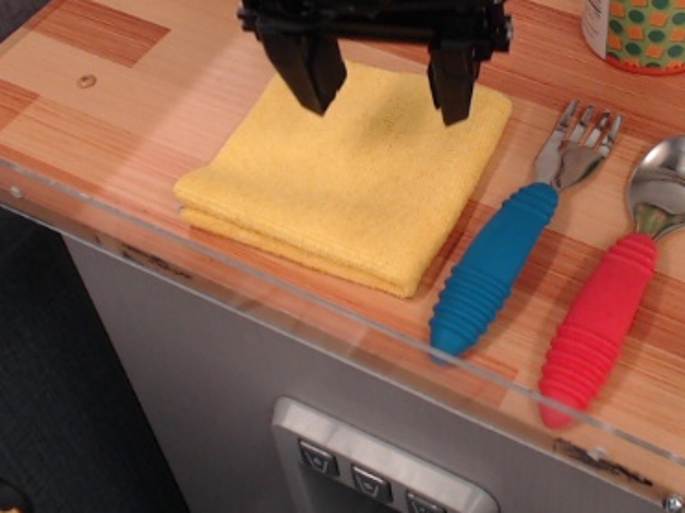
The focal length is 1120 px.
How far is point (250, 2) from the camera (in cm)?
41.0
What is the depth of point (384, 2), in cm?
38.2
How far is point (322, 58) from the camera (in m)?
0.434
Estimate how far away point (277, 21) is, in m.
0.403
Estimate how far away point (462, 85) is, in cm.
40.6
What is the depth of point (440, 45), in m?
0.393
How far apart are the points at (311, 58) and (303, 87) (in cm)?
1.3
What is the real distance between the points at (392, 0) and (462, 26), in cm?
2.7
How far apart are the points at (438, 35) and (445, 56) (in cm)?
0.8
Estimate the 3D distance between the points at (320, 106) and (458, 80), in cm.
6.5
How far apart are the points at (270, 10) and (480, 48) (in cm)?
7.7
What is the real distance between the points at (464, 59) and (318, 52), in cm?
6.7
